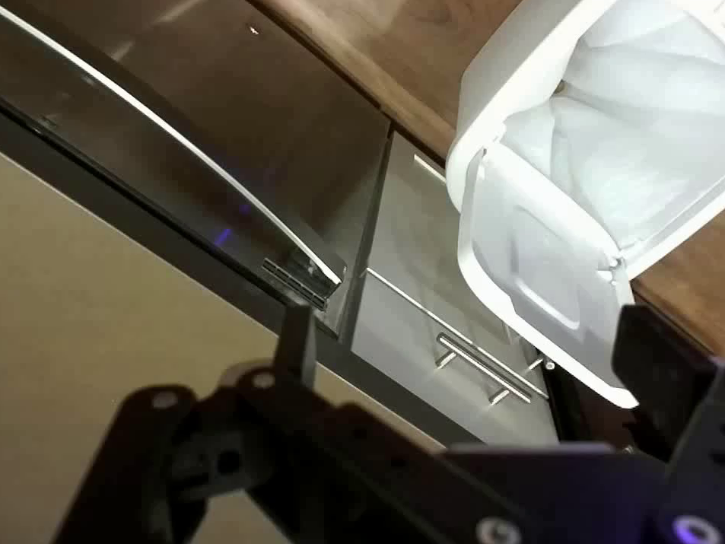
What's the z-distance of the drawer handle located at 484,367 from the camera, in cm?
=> 59.0 centimetres
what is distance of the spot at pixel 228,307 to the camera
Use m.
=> 0.437 metres
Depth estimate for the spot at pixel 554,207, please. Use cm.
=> 75.6 centimetres
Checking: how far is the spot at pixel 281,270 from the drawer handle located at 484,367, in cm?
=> 24.0 centimetres
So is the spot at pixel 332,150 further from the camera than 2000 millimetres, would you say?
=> no
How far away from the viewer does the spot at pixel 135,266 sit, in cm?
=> 42.7 centimetres
